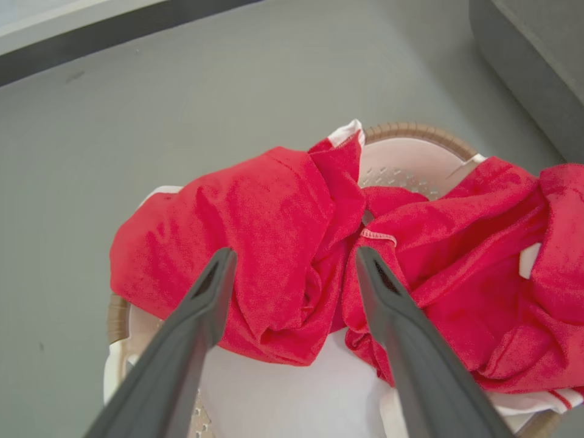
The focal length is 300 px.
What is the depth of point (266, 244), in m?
0.20
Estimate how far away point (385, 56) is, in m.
0.46
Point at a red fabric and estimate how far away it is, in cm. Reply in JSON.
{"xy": [536, 330], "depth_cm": 17.0}
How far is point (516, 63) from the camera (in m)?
0.36
